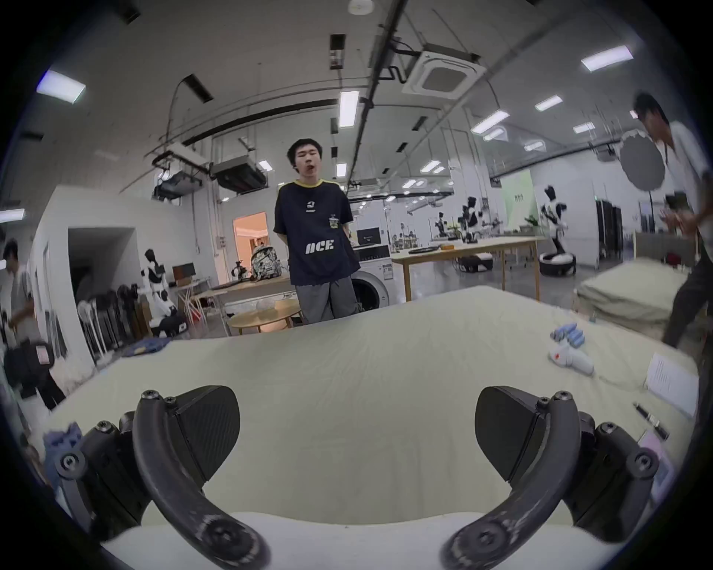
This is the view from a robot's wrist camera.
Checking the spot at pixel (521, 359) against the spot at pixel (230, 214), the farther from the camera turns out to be the spot at pixel (230, 214).
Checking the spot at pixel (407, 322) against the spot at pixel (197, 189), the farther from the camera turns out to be the spot at pixel (197, 189).
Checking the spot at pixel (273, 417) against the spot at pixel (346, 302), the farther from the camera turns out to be the spot at pixel (346, 302).
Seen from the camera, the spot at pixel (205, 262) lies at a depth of 16 feet.
